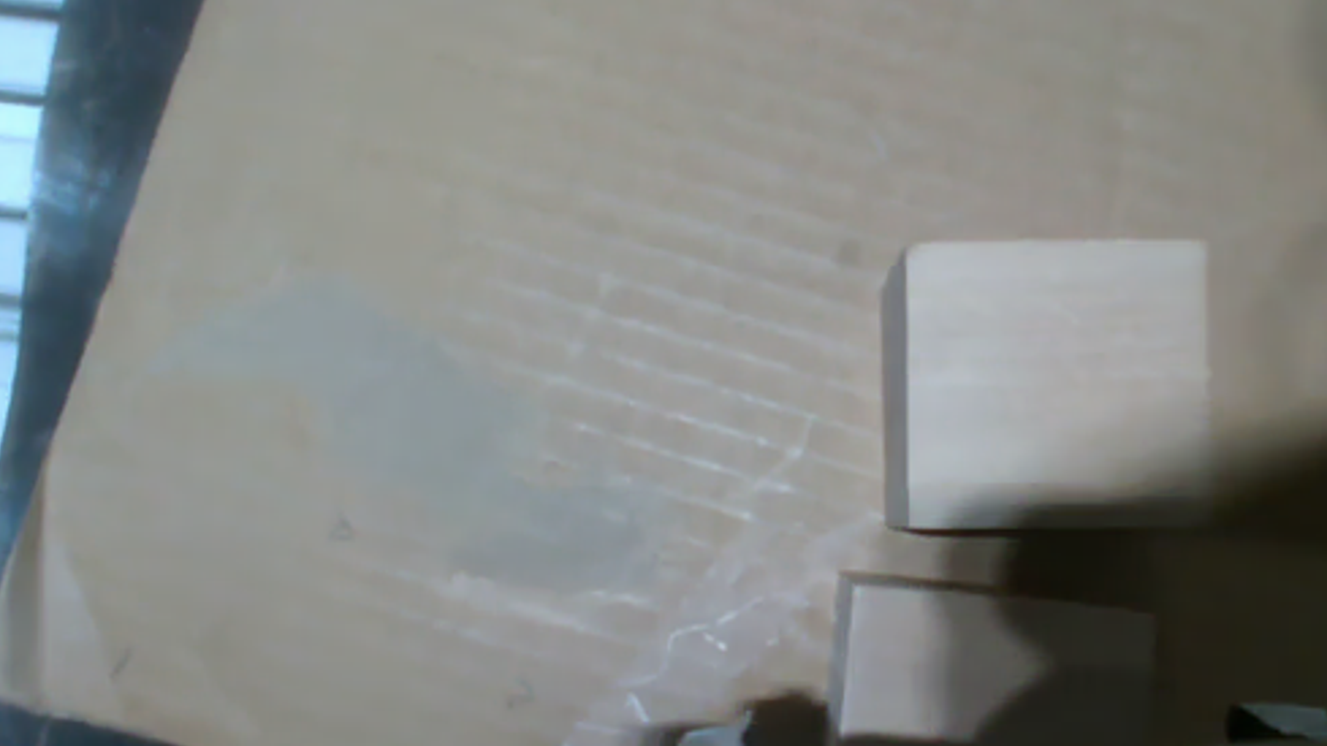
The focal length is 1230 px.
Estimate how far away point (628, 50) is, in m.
0.261
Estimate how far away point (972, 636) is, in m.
0.202
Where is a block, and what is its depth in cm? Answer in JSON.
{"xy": [1043, 329], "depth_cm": 20.7}
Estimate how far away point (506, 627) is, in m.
0.256
